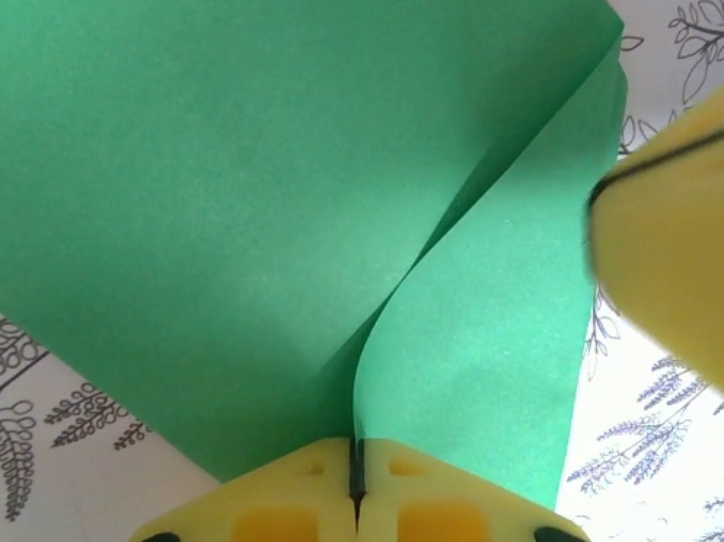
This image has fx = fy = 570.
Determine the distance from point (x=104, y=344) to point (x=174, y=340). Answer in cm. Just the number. 0.9
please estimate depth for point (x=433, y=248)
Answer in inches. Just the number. 3.6
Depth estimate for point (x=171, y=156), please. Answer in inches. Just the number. 2.9
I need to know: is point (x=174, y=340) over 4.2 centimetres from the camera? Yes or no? yes
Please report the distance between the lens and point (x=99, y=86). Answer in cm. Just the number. 6.8
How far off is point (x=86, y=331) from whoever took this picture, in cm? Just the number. 7.4
